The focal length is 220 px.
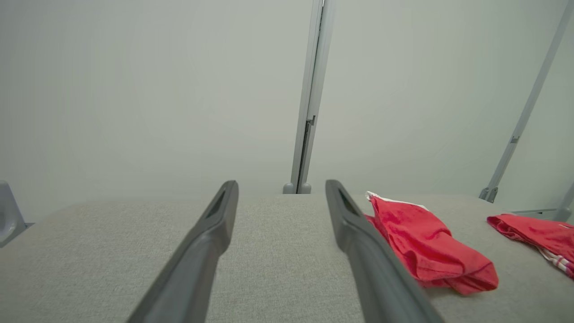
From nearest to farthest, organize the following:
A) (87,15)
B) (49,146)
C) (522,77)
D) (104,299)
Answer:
(104,299), (87,15), (49,146), (522,77)

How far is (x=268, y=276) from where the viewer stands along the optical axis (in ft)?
0.899

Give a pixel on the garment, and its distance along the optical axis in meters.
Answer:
(426, 242), 0.277 meters

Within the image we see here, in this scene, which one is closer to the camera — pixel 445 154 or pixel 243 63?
pixel 243 63

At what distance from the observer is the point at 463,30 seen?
743 mm

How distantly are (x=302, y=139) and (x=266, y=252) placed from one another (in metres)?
0.546

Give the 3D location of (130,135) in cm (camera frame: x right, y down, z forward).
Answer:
(-49.1, -11.4, 68.0)

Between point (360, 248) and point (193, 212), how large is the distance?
0.385m

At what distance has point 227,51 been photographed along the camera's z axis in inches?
25.21

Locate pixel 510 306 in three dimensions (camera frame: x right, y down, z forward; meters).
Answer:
(0.286, 0.172, 0.262)

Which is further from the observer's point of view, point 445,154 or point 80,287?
point 445,154

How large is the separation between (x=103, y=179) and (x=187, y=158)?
0.930 feet

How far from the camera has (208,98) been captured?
68.1 cm

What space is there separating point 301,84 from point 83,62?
624 mm

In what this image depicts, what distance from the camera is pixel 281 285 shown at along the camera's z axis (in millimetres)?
263

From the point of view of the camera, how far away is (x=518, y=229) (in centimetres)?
40.2

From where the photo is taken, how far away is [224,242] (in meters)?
0.085

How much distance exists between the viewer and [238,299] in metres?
0.243
